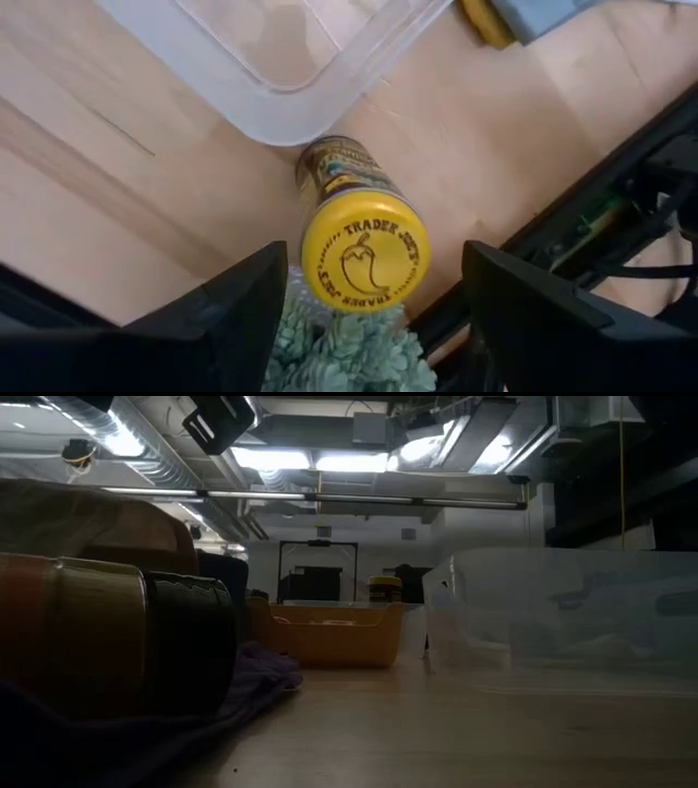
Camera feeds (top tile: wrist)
Query: Where does the yellow-capped spice jar seen at x=360, y=244 sit laterally compared with the fingertips in centimetres? Just the number. Use signs: + is right.
Result: -0.6
Query: Along the approach axis only, how far from the fingertips to the yellow-capped spice jar seen at x=360, y=244 in centimetres? Just the number.
Result: 1.8
